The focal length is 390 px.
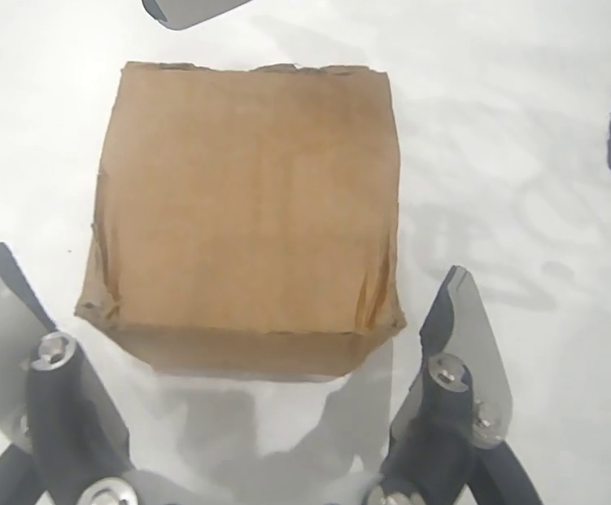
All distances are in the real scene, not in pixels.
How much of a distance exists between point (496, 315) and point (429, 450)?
12.1 cm

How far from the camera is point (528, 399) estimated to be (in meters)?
0.166

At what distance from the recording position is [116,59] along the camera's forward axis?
9.03 inches

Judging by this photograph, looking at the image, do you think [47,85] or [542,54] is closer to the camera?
[47,85]

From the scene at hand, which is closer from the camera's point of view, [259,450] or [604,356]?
[259,450]

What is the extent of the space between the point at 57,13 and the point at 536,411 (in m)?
0.359

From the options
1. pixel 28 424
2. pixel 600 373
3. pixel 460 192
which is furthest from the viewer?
pixel 460 192

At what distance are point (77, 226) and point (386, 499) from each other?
0.178 meters

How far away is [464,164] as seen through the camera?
21.5 cm

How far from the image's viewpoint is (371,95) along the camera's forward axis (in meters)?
0.116

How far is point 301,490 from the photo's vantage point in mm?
143

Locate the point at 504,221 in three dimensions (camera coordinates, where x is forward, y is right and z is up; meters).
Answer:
(0.202, 0.097, 0.015)

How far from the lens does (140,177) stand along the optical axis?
0.323ft

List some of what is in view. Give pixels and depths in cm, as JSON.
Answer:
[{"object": "carton", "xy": [240, 208], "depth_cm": 9.8}]

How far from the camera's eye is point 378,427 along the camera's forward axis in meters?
0.156

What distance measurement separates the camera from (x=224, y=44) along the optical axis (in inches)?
9.48

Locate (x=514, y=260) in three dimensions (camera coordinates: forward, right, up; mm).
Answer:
(193, 98, -4)

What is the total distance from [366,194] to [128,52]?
0.699 ft
